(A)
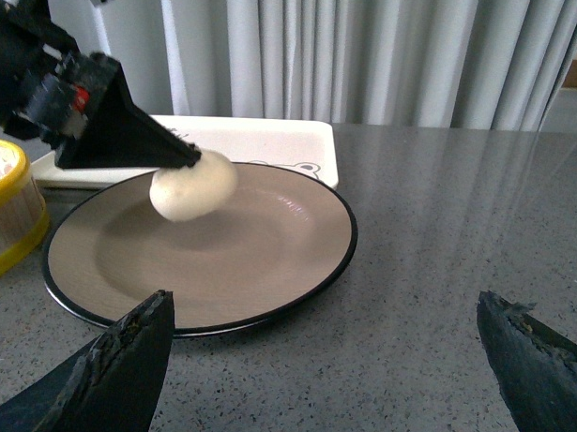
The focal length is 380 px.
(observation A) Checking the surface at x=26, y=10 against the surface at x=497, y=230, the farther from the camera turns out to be the surface at x=497, y=230.
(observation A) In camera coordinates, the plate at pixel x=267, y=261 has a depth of 29 cm.
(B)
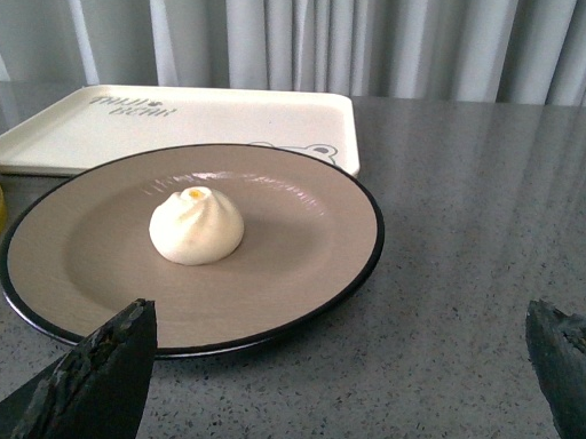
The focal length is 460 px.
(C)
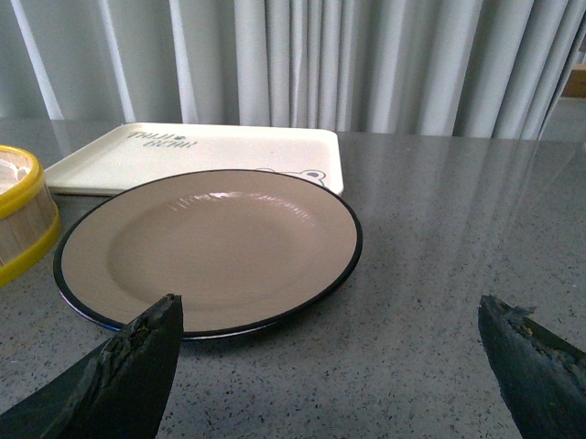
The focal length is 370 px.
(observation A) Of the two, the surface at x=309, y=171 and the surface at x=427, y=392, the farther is the surface at x=309, y=171.
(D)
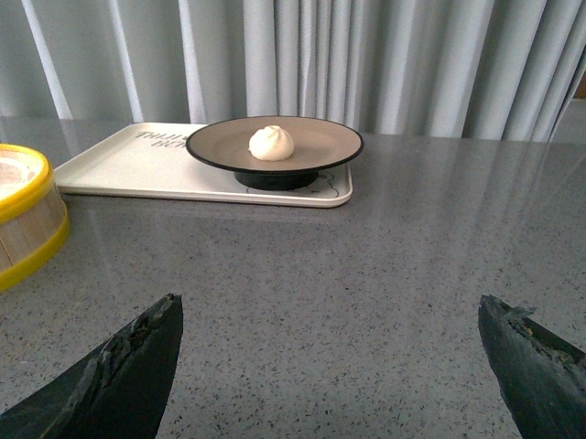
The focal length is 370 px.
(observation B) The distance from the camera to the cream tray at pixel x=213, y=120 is 58 cm.
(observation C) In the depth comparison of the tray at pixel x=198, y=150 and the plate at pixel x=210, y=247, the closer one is the plate.
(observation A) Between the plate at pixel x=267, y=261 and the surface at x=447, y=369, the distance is 14 cm.
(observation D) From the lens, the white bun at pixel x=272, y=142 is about 46 cm away.
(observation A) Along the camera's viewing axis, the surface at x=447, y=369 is 23 cm out.
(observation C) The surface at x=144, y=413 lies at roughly 8 cm from the camera.
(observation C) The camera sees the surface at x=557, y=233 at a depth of 38 cm.
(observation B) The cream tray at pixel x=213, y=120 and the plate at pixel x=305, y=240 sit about 33 cm from each other.
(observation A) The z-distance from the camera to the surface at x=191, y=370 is 22 cm.
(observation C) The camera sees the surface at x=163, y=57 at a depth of 67 cm.
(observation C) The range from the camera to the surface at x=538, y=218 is 41 cm.
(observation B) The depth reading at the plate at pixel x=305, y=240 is 30 cm.
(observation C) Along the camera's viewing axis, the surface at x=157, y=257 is 30 cm out.
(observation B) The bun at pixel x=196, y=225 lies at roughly 27 cm from the camera.
